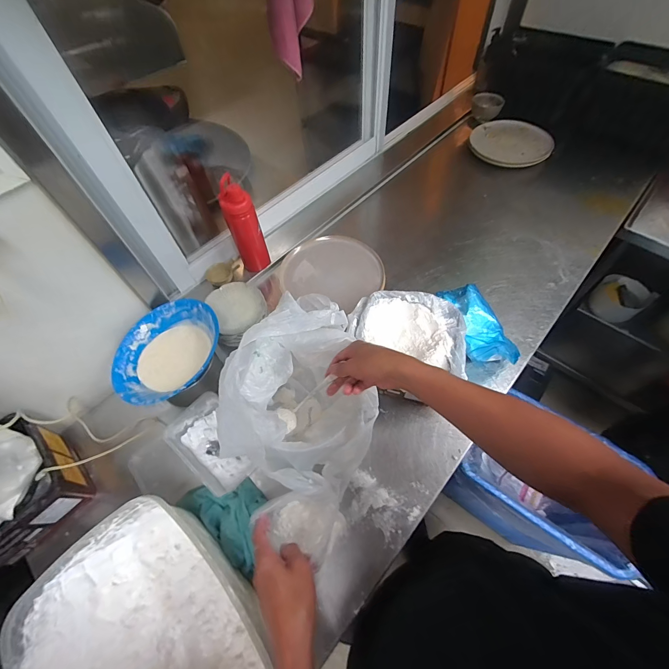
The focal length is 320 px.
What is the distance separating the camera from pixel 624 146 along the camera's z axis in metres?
1.05

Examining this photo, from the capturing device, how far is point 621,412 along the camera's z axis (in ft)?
4.32

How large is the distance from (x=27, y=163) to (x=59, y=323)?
278 millimetres

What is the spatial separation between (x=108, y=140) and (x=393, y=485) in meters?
0.78

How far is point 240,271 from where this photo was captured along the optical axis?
2.829 feet

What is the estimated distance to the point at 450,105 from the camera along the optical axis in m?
1.18

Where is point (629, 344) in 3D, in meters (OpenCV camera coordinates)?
(1.034, 0.034, 1.132)

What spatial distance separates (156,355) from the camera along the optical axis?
649 mm

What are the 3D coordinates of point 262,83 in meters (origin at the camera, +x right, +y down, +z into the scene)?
(-0.386, -1.335, 1.715)

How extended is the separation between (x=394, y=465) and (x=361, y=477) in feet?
0.22

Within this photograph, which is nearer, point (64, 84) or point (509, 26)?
point (64, 84)

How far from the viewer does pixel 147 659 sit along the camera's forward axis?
0.46 metres

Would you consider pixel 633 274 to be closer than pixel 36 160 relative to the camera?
No

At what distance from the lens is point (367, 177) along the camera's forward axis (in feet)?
3.62

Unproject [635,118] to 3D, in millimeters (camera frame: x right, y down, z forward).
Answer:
(911, -652, 975)

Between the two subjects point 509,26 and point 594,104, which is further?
point 509,26

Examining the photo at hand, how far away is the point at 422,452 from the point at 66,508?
65.0 cm

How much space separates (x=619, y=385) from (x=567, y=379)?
0.574ft

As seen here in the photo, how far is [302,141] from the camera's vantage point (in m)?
1.95

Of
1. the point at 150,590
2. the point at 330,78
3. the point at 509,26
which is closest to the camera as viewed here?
the point at 150,590

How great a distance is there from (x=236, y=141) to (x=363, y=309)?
0.92 metres

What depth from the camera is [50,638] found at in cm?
41.7

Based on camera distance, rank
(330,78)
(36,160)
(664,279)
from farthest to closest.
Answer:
1. (330,78)
2. (664,279)
3. (36,160)
